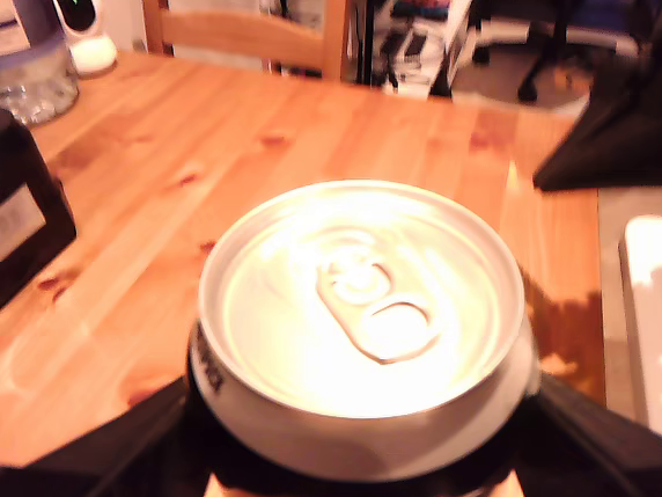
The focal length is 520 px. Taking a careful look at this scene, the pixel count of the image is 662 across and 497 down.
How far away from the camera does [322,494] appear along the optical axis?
7.5 centimetres

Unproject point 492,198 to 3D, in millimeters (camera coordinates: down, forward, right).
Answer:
(-50, 519, 161)

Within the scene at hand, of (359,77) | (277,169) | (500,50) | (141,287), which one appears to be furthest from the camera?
(500,50)

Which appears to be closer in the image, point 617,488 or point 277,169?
point 617,488

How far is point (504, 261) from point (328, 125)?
55.3cm

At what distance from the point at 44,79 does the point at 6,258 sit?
11.24 inches

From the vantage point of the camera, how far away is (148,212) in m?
0.505

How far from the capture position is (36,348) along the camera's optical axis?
39.2cm

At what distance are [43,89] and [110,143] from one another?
0.104 meters

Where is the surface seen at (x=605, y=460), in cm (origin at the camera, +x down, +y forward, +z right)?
(3.2, 8.0, 4.2)

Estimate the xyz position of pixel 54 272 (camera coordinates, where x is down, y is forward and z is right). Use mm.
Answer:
(20, 447, -232)

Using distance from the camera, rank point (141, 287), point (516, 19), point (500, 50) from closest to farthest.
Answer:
point (141, 287) → point (500, 50) → point (516, 19)

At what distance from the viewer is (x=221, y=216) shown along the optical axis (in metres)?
0.502

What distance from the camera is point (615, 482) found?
0.255ft

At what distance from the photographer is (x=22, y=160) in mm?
410

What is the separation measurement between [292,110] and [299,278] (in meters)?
0.586

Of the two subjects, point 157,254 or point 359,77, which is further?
point 359,77

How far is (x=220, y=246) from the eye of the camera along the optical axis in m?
0.097

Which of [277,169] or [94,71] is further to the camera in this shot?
[94,71]

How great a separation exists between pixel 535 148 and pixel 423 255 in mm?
548

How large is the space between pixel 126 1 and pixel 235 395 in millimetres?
948

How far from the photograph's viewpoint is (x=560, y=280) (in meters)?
0.438

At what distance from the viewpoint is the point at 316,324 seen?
0.274 feet
